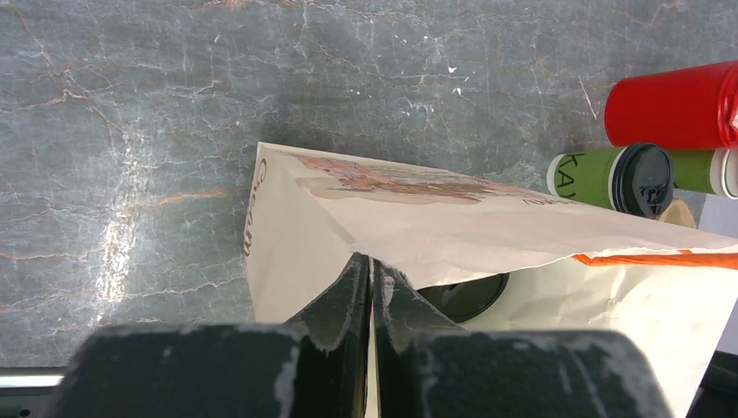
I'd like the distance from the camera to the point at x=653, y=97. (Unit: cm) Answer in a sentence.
Along the camera's viewing axis, the point at x=653, y=97 is 48.7 cm out.

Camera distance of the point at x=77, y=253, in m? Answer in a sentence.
In camera coordinates, the point at x=77, y=253 has a depth of 0.302 m.

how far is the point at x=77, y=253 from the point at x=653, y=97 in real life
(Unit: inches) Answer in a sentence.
The distance of the point at x=653, y=97 from the point at x=77, y=253 is about 25.9 in.

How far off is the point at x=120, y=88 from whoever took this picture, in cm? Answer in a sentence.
In camera coordinates, the point at x=120, y=88 has a depth of 29.9 cm.

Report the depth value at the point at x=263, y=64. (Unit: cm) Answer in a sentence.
The point at x=263, y=64 is at a depth of 34.1 cm.

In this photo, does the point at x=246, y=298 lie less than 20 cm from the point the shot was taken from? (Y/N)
N

